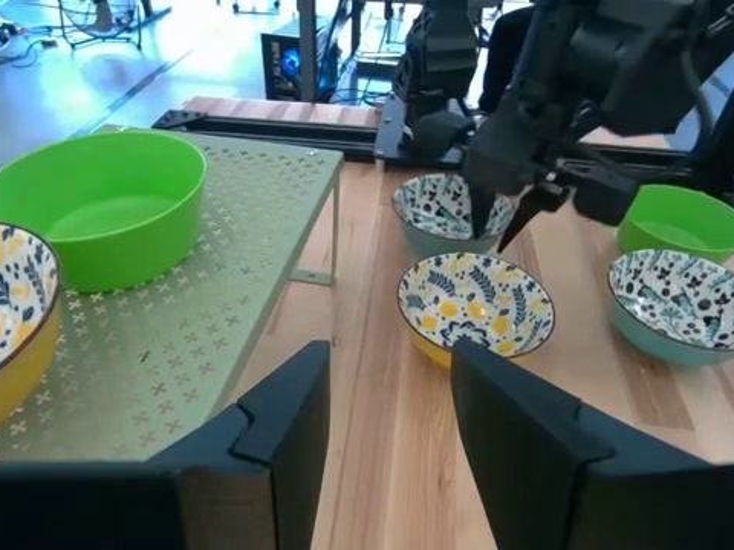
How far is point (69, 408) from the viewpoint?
0.690ft

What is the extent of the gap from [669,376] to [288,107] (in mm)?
648

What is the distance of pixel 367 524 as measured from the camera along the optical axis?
12.18 inches

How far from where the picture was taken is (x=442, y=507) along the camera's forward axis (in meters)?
0.320

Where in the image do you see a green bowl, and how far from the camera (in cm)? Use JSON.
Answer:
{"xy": [94, 200], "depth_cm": 31.5}

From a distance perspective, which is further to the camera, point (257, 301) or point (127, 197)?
point (127, 197)

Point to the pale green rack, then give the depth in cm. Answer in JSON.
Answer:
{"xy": [210, 323], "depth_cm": 25.2}

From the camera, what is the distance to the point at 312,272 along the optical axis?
1.616ft

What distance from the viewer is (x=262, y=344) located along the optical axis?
1.378 ft

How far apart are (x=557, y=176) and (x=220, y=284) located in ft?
0.930

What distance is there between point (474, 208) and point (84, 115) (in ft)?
9.607

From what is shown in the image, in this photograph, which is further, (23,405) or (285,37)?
(285,37)

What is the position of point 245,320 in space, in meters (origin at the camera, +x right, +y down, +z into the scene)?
(-0.063, 0.023, 0.255)

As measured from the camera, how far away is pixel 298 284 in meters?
0.481

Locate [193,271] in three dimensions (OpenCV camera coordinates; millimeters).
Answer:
(-101, -2, 283)

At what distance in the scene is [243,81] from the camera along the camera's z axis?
123.58 inches

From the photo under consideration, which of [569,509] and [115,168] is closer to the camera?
[569,509]

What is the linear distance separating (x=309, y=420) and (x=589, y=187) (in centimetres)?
36.7

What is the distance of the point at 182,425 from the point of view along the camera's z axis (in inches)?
8.11
